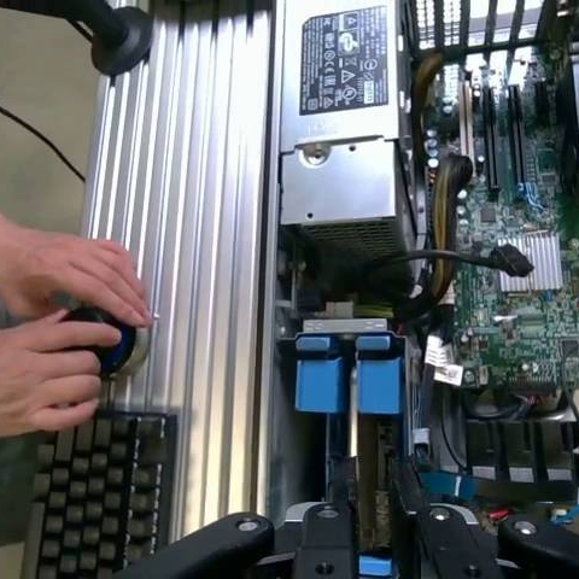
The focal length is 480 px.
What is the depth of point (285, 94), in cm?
27.3
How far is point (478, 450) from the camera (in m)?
0.280
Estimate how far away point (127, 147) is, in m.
0.510
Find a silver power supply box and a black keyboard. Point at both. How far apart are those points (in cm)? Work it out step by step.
Silver power supply box: pixel (346, 141), depth ~ 25.9 cm
Black keyboard: pixel (105, 477), depth ~ 39.9 cm
Difference in the image plane ~ 31.1 cm
Depth difference = 39.9 - 25.9 = 14.0 cm
Total distance = sqrt(difference in the image plane**2 + depth difference**2) = sqrt(31.1**2 + 14.0**2) = 34.1 cm
